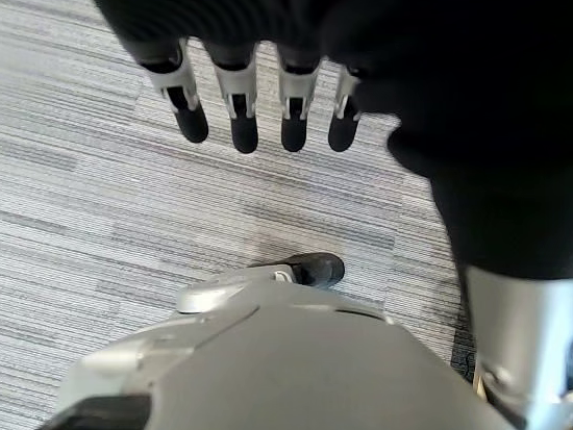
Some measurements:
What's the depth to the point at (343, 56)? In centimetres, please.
6.5

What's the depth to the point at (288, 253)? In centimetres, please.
59.2

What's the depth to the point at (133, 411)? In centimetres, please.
6.1

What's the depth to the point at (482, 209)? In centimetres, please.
6.3

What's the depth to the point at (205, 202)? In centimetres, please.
59.9

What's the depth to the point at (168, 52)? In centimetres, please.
11.5

